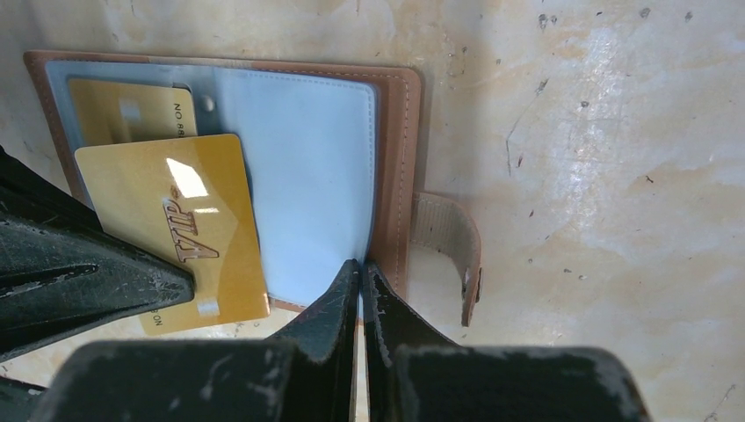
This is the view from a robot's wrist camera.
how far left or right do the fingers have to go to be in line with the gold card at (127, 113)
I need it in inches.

3.5 inches to the left

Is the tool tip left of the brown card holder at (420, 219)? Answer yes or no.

yes

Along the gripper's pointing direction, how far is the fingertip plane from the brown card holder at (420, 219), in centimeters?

approximately 0.7 centimeters

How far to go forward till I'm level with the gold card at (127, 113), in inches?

approximately 1.5 inches

